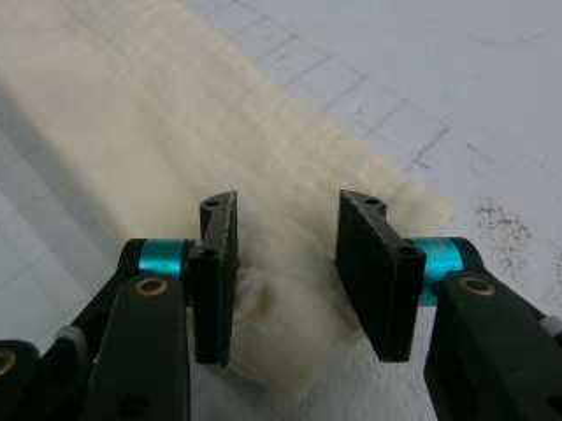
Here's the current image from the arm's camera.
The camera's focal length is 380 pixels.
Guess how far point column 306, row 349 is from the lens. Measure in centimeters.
Roughly 8.7 cm.
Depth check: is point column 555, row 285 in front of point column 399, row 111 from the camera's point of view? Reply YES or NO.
YES
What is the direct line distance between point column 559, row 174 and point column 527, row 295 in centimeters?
Roughly 5.5 cm.
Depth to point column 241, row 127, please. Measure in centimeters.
Approximately 14.1 cm.
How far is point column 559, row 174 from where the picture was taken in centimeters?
Its depth is about 14.6 cm.
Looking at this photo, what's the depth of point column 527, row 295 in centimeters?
Depth: 11.9 cm.
